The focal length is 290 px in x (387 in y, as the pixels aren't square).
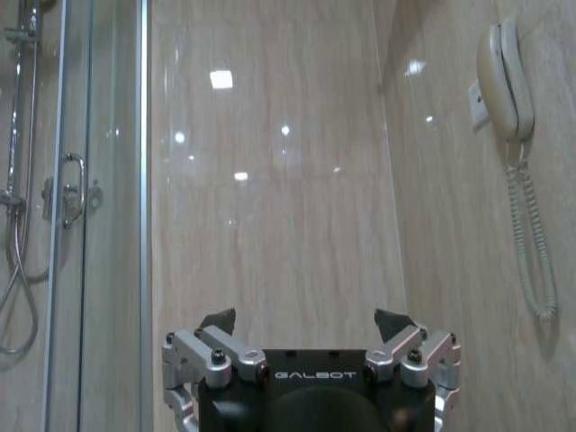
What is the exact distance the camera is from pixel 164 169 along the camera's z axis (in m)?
1.248

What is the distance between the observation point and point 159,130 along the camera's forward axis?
1271mm

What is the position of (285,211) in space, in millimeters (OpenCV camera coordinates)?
(-25, -29, 1275)

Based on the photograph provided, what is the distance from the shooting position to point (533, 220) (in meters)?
0.637

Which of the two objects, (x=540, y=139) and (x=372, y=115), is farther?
(x=372, y=115)

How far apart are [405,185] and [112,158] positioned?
1.239 metres

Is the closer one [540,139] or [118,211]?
[540,139]

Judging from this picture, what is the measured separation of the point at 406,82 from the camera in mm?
1183

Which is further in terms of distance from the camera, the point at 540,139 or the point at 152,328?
the point at 152,328

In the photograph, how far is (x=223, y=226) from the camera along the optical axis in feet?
4.058

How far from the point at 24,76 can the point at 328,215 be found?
137.1 cm

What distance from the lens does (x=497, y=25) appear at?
67.0 centimetres

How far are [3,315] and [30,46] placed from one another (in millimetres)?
840

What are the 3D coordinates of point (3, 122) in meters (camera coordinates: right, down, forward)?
(-1.196, -0.301, 1.211)

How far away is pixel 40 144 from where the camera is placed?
3.983 feet

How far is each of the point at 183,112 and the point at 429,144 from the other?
101.7cm

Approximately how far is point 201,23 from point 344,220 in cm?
95.4

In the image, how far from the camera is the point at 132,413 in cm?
107.9

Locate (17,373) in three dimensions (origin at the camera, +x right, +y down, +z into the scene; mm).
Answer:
(-1006, 425, 1070)

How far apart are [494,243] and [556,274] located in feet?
0.541

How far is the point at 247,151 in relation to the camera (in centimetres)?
129.8
